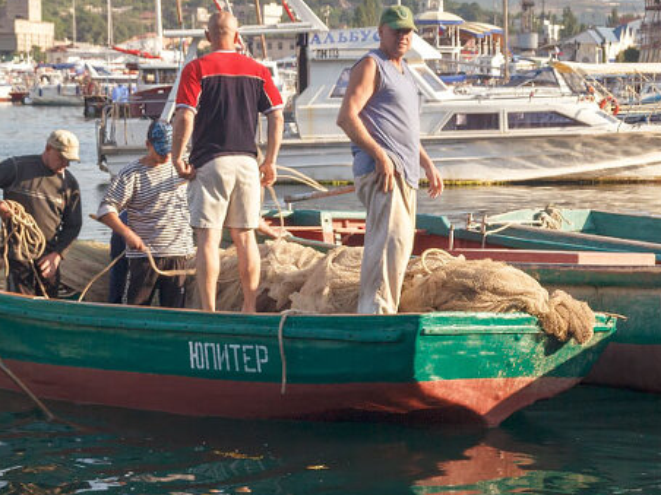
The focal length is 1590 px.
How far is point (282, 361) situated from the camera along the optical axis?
1047 cm

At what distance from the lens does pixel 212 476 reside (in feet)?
32.0

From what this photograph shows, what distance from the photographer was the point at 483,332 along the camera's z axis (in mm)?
9950

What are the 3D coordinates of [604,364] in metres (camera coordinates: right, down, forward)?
(2.16, 0.92, 12.38)

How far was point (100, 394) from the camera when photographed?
1174 centimetres

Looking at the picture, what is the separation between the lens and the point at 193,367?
11040 mm

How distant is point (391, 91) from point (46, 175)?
3.64m

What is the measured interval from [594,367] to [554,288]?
72cm

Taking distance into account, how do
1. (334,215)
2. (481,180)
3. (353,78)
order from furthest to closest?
(481,180) → (334,215) → (353,78)

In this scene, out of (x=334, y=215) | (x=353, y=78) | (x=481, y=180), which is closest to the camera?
(x=353, y=78)

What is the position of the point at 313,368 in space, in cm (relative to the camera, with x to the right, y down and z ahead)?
(-11, 79, 1035)

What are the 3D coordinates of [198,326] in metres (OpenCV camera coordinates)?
(-0.89, 0.54, 10.88)

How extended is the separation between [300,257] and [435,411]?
2.28 m

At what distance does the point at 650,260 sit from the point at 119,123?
3049cm

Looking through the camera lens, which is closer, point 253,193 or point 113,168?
point 253,193

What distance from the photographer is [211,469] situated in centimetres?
996

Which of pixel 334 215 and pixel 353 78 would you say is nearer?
pixel 353 78

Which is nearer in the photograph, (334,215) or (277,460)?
(277,460)

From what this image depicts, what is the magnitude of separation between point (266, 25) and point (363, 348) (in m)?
32.2

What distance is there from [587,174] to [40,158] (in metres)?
27.1

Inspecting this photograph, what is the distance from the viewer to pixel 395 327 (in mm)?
9925

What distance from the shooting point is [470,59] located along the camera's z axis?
2352 inches

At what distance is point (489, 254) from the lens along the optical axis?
1354cm
